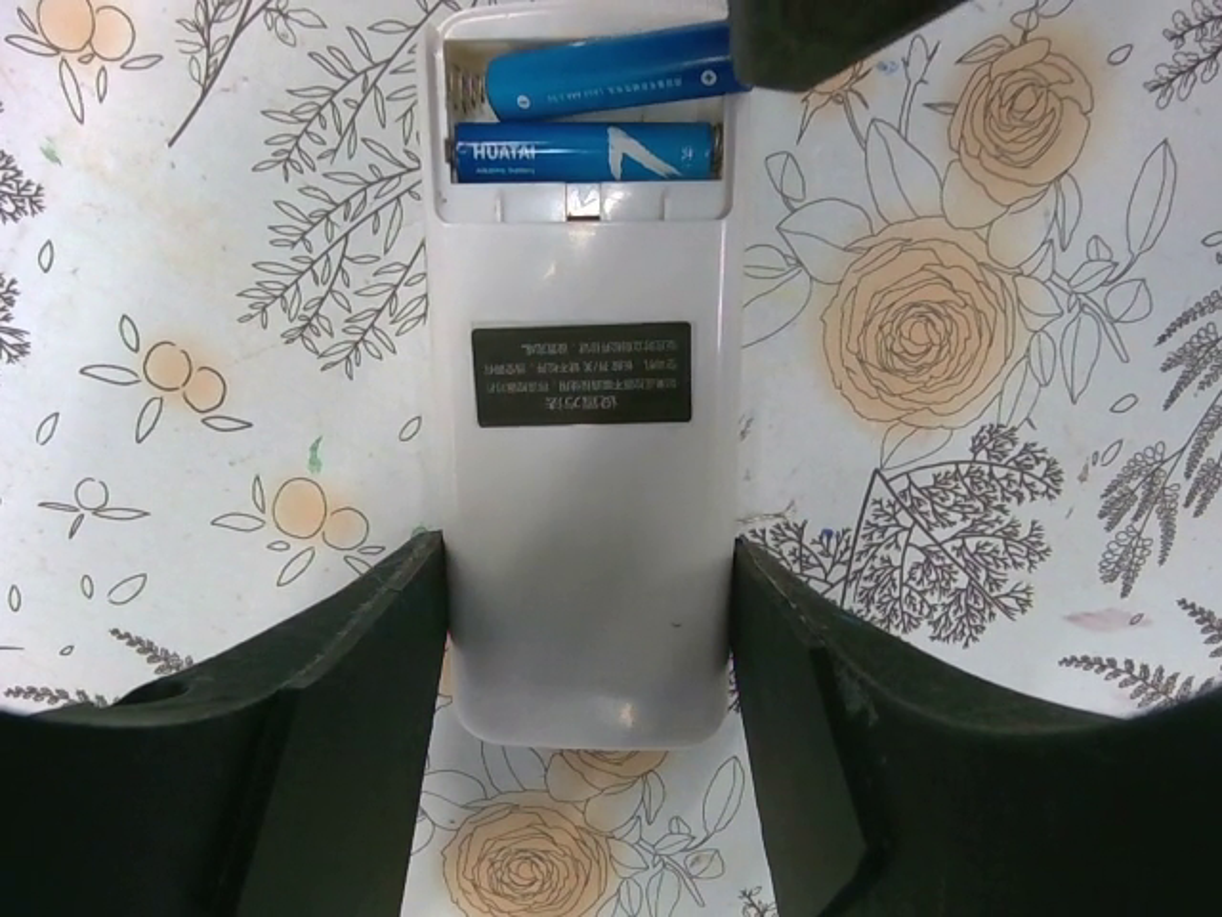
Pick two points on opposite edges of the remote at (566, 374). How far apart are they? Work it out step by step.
Real size ≈ 5.2 cm
Endpoints: (434, 374), (737, 374)
Size in pixels = 737 - 434 = 303 px
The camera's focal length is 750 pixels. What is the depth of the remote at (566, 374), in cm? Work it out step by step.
Distance = focal length · real size / size in pixels = 750 · 5.2 / 303 = 12.9 cm
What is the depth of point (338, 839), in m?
0.084
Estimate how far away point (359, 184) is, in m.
0.136
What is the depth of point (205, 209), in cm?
13.6
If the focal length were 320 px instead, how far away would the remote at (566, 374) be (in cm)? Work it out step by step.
Distance = focal length · real size / size in pixels = 320 · 5.2 / 303 = 5.5 cm
